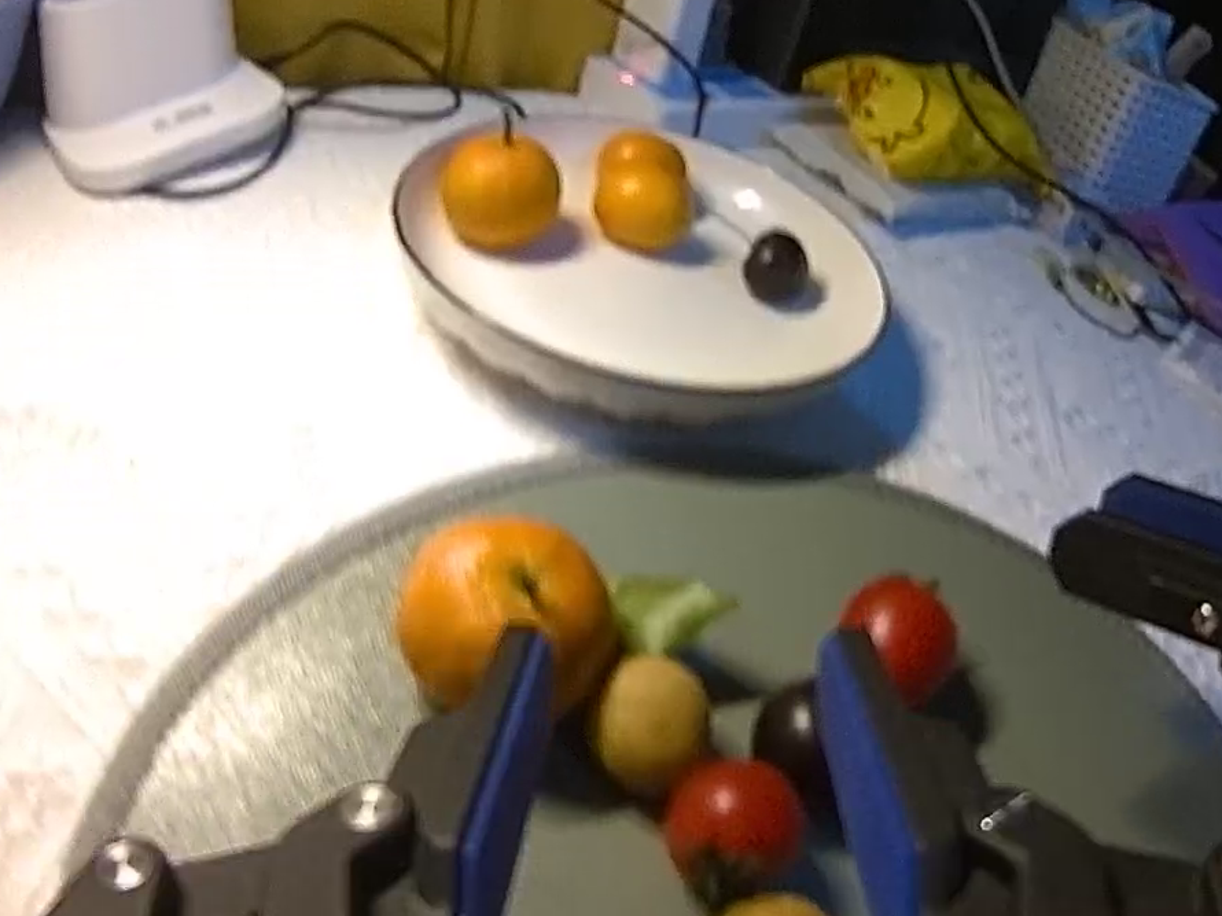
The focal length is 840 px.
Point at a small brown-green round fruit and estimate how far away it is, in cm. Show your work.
Location: (651, 718)
Edge pixels: (603, 768), (695, 675)
Size in the image = √((695 - 603)² + (768 - 675)²) = 131 px
Actual size ≈ 2.6 cm
Distance from the camera = focal length · actual size / size in the image = 840 · 2.6 / 131 = 16.7 cm
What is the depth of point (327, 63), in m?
0.374
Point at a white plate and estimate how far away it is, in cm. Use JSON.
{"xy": [604, 327], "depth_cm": 27.6}
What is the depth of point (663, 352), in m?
0.275
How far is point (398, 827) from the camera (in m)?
0.074
